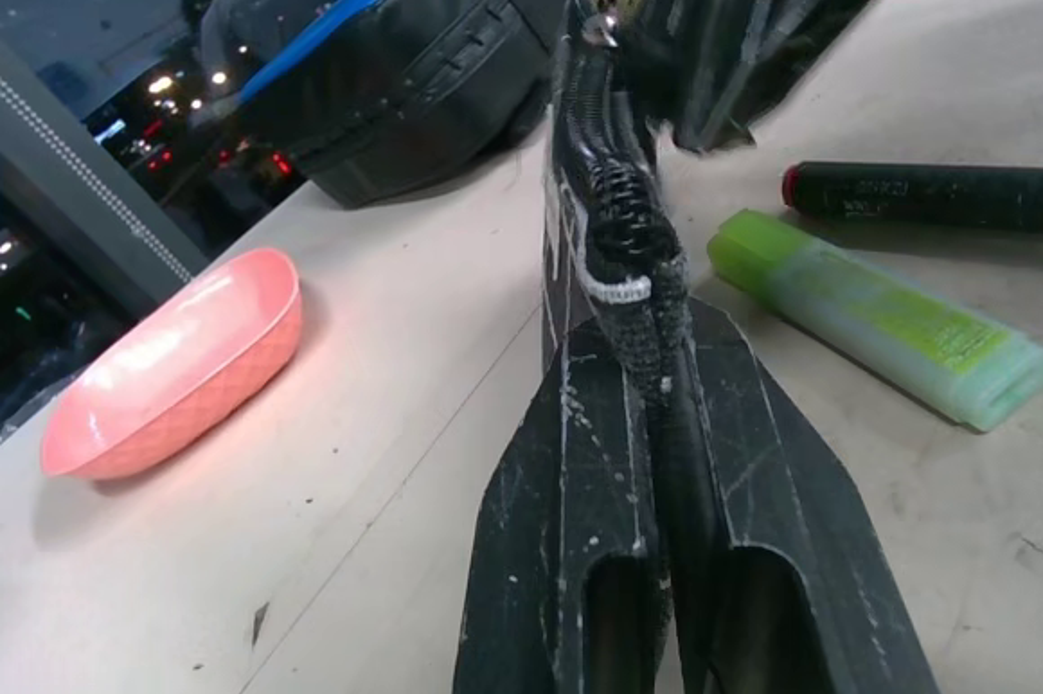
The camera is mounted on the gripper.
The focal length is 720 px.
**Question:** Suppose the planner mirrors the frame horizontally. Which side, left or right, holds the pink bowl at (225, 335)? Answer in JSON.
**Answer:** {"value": "right"}

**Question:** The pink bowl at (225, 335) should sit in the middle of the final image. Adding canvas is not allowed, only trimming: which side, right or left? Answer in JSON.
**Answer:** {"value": "right"}

